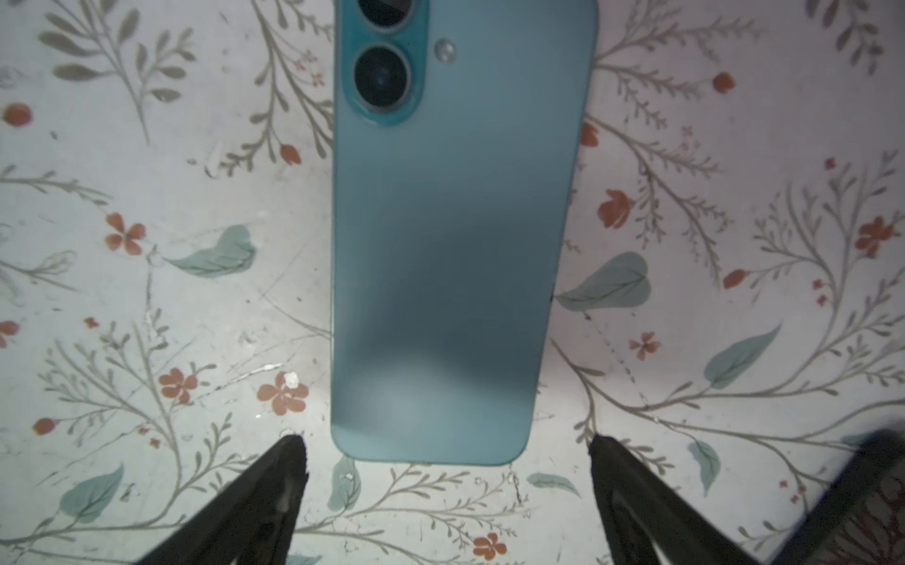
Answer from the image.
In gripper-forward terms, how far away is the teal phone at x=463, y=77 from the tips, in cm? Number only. 4.3
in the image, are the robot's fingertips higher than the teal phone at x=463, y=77 no
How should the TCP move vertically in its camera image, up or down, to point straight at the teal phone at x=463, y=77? up
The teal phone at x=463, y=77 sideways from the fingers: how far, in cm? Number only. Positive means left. -0.5
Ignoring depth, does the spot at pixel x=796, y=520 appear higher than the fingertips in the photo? no
